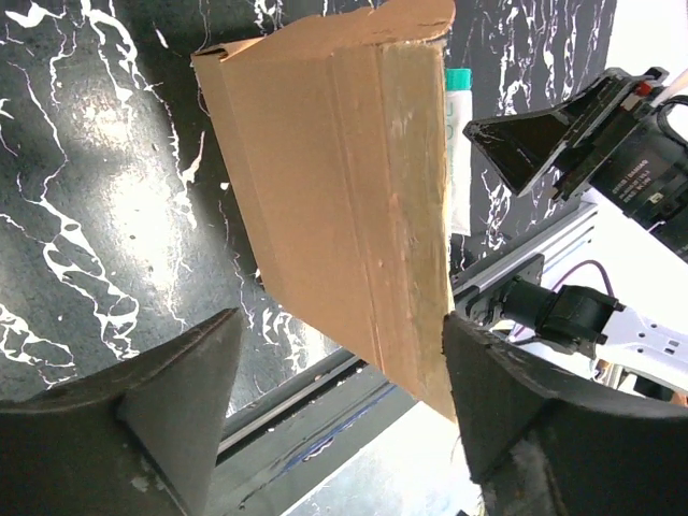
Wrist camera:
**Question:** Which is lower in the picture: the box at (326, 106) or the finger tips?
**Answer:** the finger tips

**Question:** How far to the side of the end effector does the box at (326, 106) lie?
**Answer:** left: 0.007m

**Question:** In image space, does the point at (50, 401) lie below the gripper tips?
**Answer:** yes

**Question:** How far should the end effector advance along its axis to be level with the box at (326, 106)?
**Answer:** 0.082m

